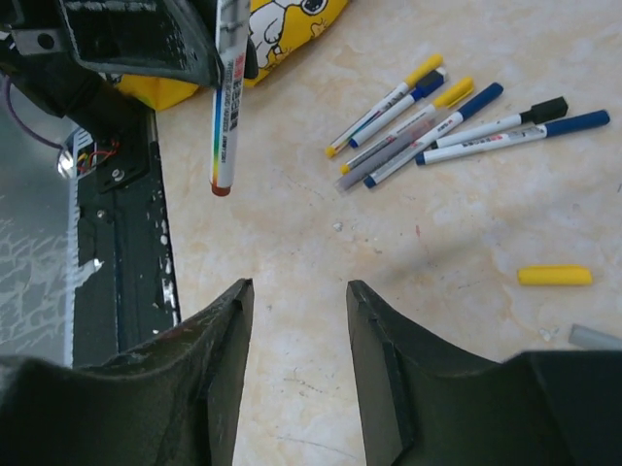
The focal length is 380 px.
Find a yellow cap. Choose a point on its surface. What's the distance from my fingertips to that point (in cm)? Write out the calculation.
Where the fingertips would meet: at (301, 287), depth ≈ 14.9 cm
Yellow cap: at (459, 91), depth ≈ 33.3 cm
Forward = object depth - fingertip depth = 33.3 - 14.9 = 18.4 cm
Right of the fingertips ≈ 13.4 cm
Down from the fingertips ≈ -14.7 cm
Straight-line distance = √(forward² + right² + down²) = √(18.4² + 13.4² + (-14.7)²) = 27.1 cm
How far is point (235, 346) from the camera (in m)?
0.12
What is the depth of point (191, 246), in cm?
37.7
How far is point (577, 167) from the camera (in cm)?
28.1
